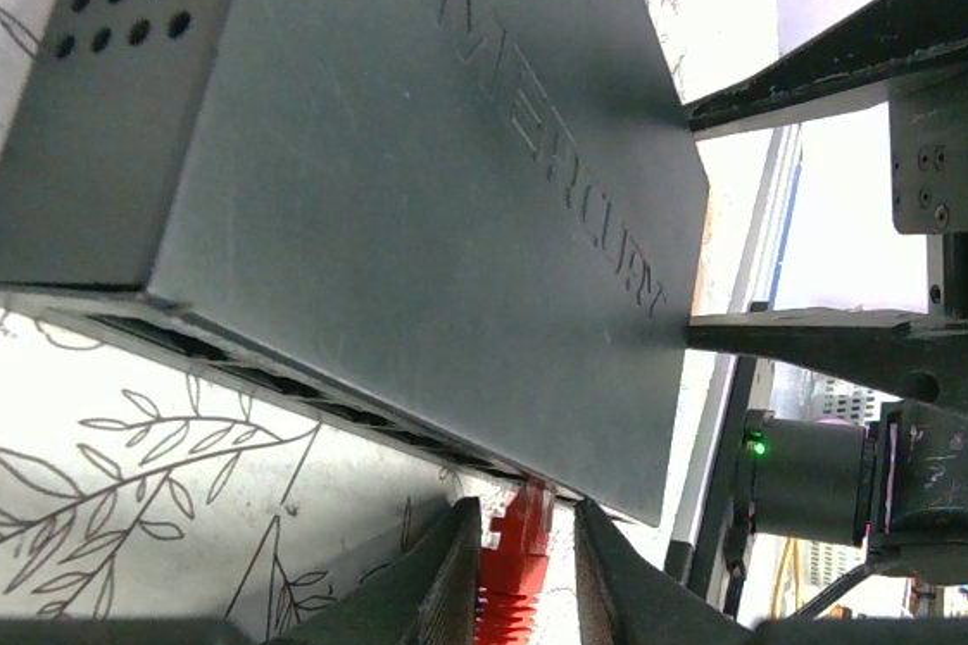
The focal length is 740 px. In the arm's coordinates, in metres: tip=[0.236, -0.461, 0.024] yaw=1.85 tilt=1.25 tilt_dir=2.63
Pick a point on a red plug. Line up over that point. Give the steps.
Red plug: pixel (515, 563)
Spot straight below the gripper: (525, 504)
Error right in the picture ≈ -0.012 m
Error up in the picture ≈ -0.008 m
Picture right, in the arm's axes = (cos(yaw), sin(yaw)) = (cos(1.85), sin(1.85)) = (-0.276, 0.961)
Picture up, in the arm's axes = (-sin(yaw), cos(yaw)) = (-0.961, -0.276)
Move = error right · picture right + error up · picture up = -0.012 · (-0.276, 0.961) + (-0.008) · (-0.961, -0.276) = (0.011, -0.009) m
New position = tip + move = (0.236, -0.461) + (0.011, -0.009) = (0.247, -0.470) m
Length of the move = √(0.011² + (-0.009)²) = 0.014 m
Lined up before the move (within 0.02 m)? 0.014 < 0.02, so yes
